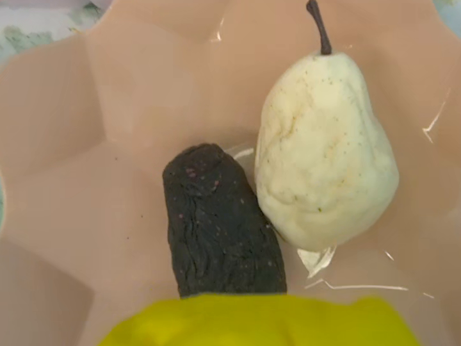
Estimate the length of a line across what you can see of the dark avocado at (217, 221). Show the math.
Physical size ~ 4.1 cm
Edge pixels: (167, 229), (264, 215)
Size in the image = sqrt((264 - 167)**2 + (229 - 215)**2) = 98 px
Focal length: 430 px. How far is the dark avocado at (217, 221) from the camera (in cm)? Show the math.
Distance from the camera = focal length * physical size / size in the image = 430 * 4.1 / 98 = 18.0 cm
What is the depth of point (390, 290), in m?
0.220
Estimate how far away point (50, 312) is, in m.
0.179
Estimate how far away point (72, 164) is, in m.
0.202
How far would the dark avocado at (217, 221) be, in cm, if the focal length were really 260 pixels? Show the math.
Distance from the camera = focal length * physical size / size in the image = 260 * 4.1 / 98 = 10.9 cm
